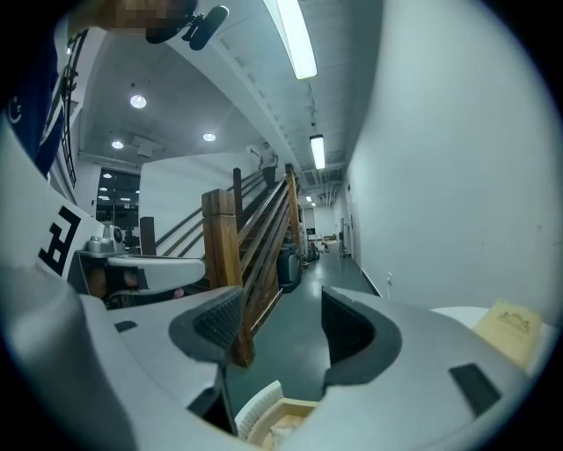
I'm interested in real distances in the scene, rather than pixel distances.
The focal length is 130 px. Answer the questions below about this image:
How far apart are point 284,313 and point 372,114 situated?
2.36 meters

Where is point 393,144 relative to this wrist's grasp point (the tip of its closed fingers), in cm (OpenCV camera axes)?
(88.8, -68.1, 66.2)

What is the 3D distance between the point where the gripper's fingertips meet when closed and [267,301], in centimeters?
159.3

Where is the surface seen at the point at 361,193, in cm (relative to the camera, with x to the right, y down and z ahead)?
(127.8, -49.9, 190.4)

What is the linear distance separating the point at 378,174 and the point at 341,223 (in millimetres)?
2429

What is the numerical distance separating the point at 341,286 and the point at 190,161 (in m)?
3.24

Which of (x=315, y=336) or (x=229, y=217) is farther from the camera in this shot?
(x=315, y=336)

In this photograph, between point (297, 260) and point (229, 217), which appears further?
point (297, 260)

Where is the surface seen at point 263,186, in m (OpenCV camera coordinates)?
(-0.621, -1.315, 4.433)

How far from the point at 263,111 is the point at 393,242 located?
1.94m

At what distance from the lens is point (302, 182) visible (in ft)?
12.64

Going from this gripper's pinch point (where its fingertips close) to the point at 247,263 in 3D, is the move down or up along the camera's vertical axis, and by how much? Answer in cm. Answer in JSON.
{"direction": "down", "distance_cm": 25.2}

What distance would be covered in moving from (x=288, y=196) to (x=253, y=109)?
1.50 m

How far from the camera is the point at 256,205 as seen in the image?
3.67 metres

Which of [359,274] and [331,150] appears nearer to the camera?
[359,274]

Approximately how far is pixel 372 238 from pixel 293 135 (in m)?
2.05

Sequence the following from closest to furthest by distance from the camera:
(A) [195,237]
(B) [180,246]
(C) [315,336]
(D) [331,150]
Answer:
(C) [315,336]
(B) [180,246]
(A) [195,237]
(D) [331,150]

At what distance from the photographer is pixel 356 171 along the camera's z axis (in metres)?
1.99

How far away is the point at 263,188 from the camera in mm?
4345

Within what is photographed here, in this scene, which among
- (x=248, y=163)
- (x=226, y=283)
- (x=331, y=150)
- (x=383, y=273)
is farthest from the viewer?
(x=248, y=163)

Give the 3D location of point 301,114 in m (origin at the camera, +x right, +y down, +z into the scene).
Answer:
(0.278, -1.561, 1.553)

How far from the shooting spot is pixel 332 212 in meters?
4.44

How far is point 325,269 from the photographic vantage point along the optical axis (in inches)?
107.90

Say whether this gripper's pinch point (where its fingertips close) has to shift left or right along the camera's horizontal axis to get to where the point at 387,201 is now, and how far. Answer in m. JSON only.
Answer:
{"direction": "right", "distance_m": 1.035}

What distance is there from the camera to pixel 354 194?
7.722ft

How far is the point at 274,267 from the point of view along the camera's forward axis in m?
1.73

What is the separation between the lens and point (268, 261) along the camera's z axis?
159.3 centimetres
